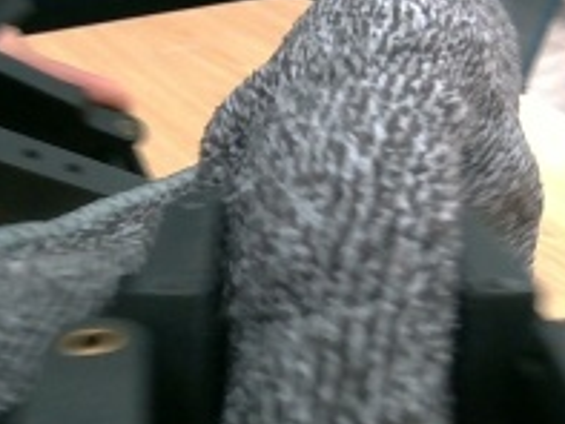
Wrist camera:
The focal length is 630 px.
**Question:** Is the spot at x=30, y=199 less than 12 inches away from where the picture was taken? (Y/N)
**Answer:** Y

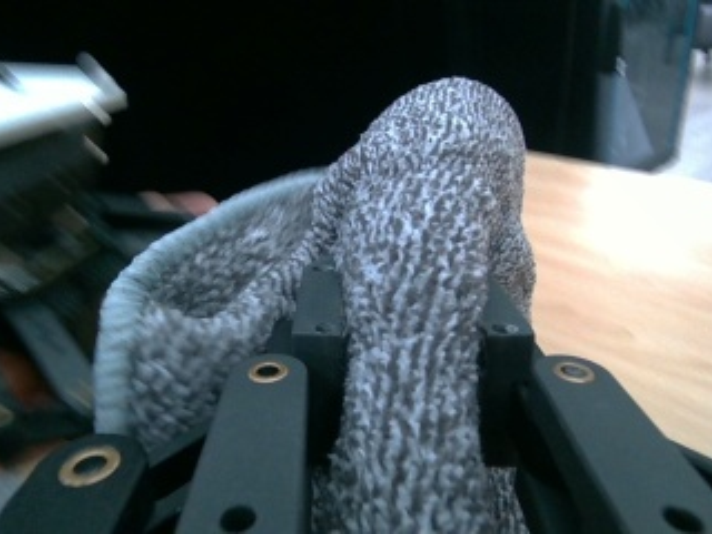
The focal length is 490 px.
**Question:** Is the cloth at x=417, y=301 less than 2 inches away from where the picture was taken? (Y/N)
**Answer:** N

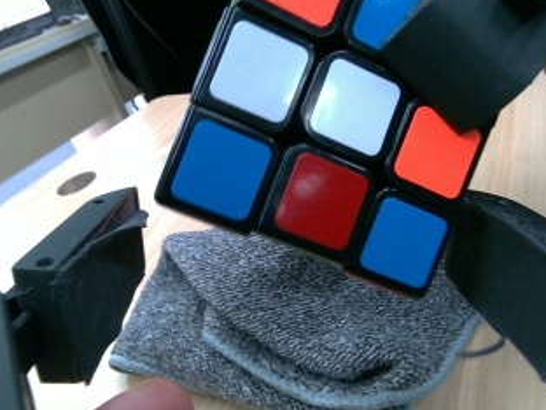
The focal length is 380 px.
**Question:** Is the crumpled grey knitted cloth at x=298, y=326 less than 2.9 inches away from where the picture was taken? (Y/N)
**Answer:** N

